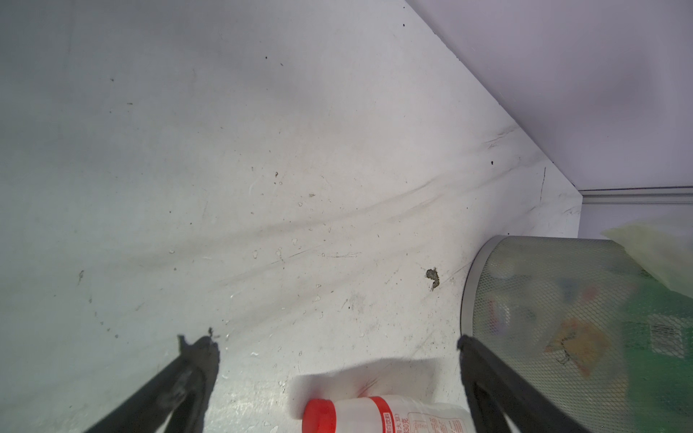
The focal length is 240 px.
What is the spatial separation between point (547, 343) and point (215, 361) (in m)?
0.343

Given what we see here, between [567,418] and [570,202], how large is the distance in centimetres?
73.0

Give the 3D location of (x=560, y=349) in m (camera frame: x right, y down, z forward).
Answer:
(0.238, 0.138, 0.264)

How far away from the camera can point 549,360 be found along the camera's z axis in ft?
0.879

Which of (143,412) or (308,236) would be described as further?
(308,236)

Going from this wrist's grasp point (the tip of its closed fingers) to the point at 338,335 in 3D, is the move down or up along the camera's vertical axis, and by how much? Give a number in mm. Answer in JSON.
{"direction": "down", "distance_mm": 59}

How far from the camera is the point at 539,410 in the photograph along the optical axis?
0.062 meters

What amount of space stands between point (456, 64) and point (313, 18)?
0.688 feet

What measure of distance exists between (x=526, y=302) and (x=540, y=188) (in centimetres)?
29.2

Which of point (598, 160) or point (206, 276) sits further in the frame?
point (598, 160)

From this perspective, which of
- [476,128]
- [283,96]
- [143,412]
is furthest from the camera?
[476,128]

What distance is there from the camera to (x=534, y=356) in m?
0.280

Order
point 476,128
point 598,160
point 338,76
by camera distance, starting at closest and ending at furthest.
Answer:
point 338,76, point 476,128, point 598,160

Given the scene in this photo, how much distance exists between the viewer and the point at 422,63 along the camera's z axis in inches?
11.15

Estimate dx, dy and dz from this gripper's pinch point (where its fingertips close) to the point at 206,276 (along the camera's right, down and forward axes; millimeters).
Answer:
(-94, -9, 75)

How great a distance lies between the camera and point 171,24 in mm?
155

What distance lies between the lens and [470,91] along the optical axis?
33.9cm

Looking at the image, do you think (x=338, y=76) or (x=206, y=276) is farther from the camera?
(x=338, y=76)

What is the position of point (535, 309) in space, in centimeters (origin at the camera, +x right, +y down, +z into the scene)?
(23.4, 10.9, 29.2)

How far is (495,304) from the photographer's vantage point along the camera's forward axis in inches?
12.65

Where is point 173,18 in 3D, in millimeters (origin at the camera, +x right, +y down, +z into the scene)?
(-107, -117, 156)

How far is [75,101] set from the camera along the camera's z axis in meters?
0.133

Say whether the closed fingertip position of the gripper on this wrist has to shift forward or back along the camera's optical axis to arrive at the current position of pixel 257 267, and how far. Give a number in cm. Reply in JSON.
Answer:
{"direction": "forward", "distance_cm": 9.3}

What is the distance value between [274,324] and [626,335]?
327 mm

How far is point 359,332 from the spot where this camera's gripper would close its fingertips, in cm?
16.4

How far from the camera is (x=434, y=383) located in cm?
31.6

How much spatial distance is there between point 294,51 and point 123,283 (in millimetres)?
195
